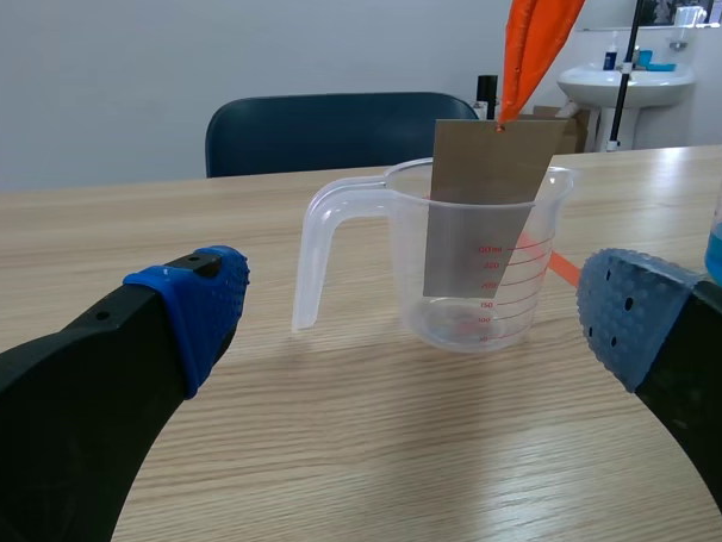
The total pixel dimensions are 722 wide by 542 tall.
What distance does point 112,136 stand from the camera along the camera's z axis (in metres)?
0.961

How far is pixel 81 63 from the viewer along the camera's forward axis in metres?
0.887

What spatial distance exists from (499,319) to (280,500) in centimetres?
12.8

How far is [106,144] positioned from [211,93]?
25.5cm

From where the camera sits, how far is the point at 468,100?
1.769 metres

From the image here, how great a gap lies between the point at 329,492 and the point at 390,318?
126mm

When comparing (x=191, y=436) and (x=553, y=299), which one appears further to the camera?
(x=553, y=299)

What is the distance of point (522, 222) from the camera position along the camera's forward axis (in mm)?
200

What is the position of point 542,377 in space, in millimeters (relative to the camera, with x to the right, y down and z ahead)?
(90, 53, 230)

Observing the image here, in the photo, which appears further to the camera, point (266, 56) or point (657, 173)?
point (266, 56)

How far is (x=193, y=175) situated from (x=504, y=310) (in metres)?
1.011

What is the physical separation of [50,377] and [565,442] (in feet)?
0.617

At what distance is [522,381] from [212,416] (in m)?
0.147

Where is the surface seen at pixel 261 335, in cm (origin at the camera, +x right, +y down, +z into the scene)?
(-5.6, 3.7, 26.7)

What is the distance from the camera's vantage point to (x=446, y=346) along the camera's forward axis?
0.782 ft

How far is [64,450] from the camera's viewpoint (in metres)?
0.067

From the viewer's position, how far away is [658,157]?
0.660 meters

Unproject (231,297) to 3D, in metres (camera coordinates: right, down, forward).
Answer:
(-0.031, 0.006, 0.112)

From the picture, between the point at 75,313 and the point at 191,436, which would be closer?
the point at 191,436

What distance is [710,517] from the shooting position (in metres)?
0.159

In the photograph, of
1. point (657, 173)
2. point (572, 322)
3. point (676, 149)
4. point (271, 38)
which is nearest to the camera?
point (572, 322)

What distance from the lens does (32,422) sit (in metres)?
0.062

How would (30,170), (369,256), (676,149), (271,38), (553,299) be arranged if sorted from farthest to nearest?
(271,38), (30,170), (676,149), (369,256), (553,299)
